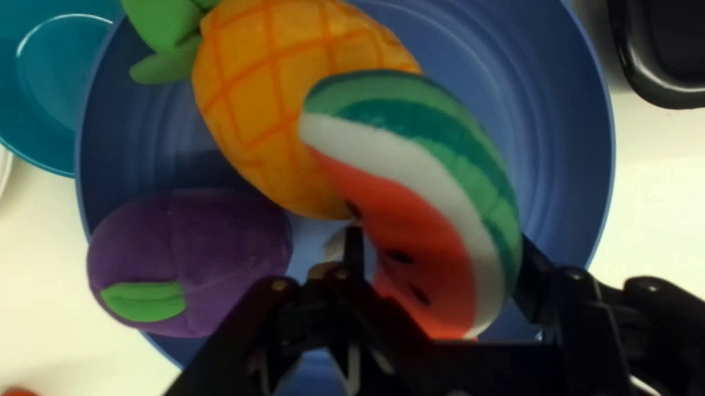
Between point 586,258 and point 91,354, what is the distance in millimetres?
287

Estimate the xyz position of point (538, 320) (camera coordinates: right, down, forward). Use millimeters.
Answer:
(62, 41, 135)

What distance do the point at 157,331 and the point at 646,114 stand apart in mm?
269

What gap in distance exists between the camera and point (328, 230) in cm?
22.9

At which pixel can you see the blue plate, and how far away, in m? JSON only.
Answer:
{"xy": [567, 137], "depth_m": 0.207}

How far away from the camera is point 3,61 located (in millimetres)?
182

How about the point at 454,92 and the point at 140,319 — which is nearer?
the point at 140,319

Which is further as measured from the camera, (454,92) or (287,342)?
(454,92)

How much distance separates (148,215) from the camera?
16.5cm

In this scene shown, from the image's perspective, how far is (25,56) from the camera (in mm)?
186

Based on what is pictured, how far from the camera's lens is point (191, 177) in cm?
21.3

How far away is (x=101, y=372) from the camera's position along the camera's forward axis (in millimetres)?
247

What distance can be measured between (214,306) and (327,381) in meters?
0.104

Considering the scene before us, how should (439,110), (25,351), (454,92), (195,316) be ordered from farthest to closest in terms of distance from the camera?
(25,351) > (454,92) > (195,316) > (439,110)

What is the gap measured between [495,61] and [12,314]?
0.303 metres

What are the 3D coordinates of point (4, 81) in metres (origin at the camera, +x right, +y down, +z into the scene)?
(-0.159, -0.054, 0.184)

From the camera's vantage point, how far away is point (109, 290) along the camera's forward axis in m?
0.157

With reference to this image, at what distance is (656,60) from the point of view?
188 mm
